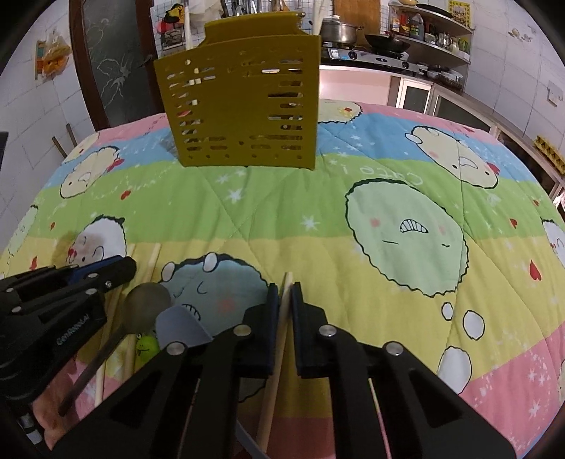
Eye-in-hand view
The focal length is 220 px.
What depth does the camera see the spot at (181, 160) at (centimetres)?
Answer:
21.9
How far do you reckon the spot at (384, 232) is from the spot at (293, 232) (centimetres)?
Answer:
6.7
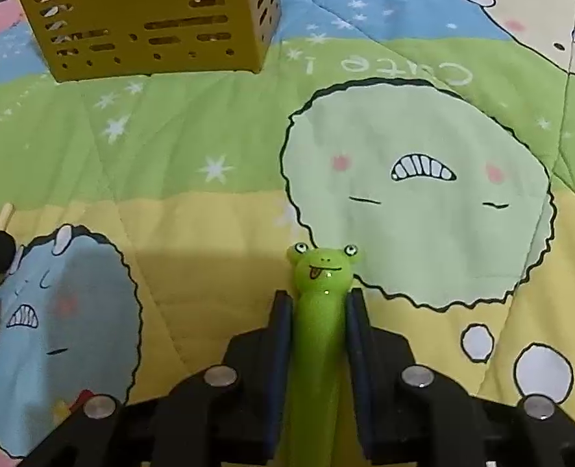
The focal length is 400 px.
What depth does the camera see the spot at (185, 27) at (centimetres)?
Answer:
18.8
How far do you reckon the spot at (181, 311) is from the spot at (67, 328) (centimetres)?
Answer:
4.8
